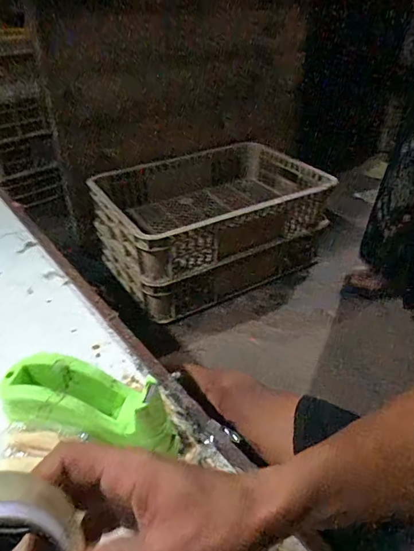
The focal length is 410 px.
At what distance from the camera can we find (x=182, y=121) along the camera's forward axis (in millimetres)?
1078

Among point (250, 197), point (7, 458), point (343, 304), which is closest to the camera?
point (7, 458)

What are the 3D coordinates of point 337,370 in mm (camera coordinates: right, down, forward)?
(343, 251, 1086)

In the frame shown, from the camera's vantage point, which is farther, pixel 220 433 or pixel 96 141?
pixel 96 141

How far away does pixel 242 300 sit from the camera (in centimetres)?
116.5

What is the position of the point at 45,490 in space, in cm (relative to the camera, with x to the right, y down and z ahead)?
(-8.4, 11.2, 21.5)

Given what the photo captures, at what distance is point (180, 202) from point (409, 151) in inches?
28.76

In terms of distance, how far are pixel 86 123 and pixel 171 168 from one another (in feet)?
0.983

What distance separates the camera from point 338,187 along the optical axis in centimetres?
115.4

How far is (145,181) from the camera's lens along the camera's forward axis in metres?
1.305

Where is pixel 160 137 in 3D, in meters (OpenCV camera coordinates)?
(-0.128, -0.385, 1.151)

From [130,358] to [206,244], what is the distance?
485mm

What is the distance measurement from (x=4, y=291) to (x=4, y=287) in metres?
0.014

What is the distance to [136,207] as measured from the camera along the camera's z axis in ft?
4.425

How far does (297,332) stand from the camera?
1109 mm

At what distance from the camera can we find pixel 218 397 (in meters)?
0.624

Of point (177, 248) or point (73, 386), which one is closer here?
point (73, 386)

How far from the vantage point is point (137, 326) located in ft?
3.562

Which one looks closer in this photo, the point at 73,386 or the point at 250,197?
the point at 73,386

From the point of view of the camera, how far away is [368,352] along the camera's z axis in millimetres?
1075

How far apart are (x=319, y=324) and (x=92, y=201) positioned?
0.734 meters

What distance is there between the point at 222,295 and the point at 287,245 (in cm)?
25.2

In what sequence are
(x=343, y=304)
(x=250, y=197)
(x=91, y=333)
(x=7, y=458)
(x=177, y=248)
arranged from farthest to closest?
(x=250, y=197) > (x=343, y=304) > (x=177, y=248) > (x=91, y=333) > (x=7, y=458)
